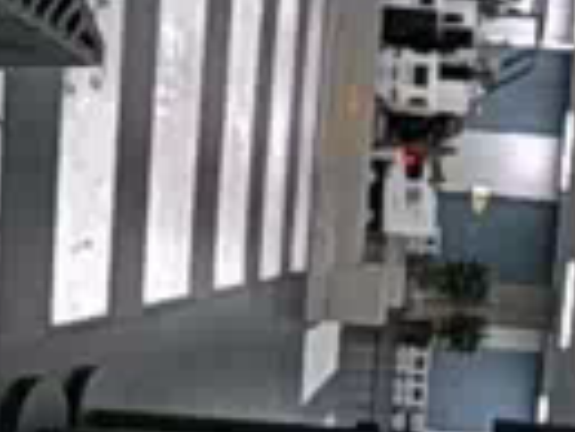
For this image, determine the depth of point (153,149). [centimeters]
344.0
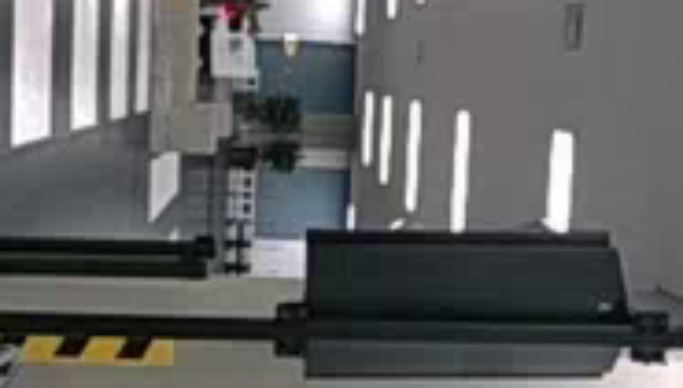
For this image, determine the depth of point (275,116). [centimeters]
1214.8
